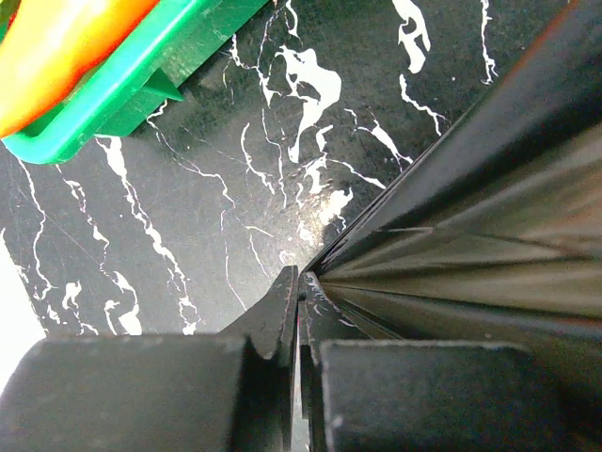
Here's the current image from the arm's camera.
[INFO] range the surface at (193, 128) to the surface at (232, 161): 3.0 centimetres
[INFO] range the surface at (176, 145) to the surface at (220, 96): 3.8 centimetres
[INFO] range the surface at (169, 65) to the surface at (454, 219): 15.7 centimetres
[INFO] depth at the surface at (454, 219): 17.8 centimetres
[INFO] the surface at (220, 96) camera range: 20.0 centimetres
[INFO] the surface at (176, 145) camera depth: 21.1 centimetres
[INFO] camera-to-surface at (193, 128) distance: 20.7 centimetres
